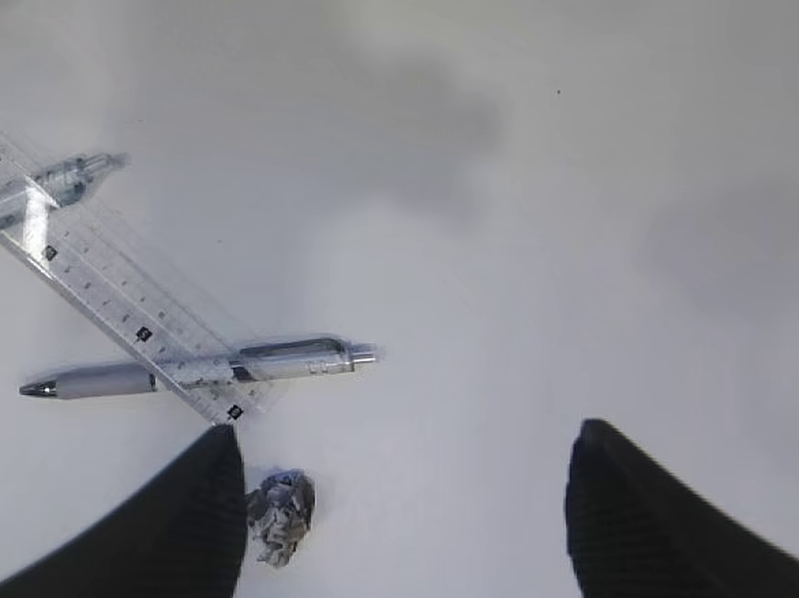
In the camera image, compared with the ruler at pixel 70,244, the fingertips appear lower.
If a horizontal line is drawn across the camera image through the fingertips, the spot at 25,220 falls above it.
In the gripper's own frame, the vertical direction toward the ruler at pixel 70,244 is down.
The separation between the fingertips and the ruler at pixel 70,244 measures 22 cm.
